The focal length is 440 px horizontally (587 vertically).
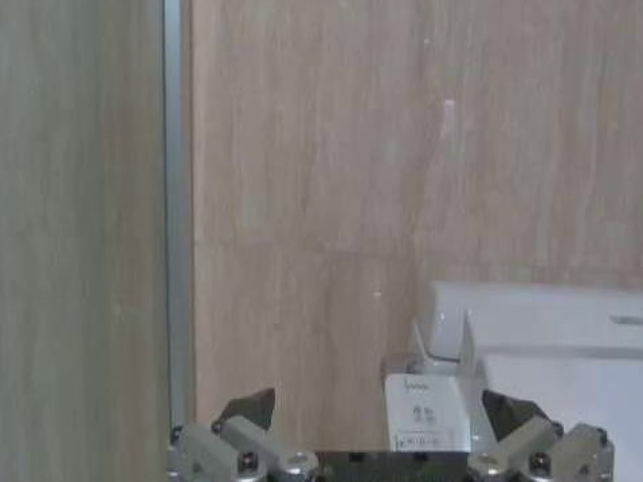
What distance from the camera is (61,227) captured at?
722mm

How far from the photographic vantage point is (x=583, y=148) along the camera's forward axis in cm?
68.4

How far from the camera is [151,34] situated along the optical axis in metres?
0.687

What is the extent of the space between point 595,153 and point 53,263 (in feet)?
2.885

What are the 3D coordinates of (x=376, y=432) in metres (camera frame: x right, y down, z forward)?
(0.095, 0.253, 0.752)

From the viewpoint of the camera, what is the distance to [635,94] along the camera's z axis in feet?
2.185

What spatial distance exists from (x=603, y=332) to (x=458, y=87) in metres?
0.368

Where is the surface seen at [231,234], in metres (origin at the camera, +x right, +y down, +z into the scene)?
(-0.144, -0.007, 0.722)

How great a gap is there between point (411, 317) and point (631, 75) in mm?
460

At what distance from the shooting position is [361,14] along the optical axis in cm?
68.4

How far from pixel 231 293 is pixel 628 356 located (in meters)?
0.559

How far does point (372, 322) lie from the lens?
0.730m

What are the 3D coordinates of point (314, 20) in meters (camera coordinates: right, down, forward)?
(-0.010, -0.253, 0.688)

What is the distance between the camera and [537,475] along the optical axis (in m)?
0.106

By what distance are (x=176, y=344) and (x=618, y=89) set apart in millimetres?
766

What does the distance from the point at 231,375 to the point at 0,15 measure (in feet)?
1.748

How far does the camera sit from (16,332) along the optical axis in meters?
0.733

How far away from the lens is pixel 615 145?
679 millimetres
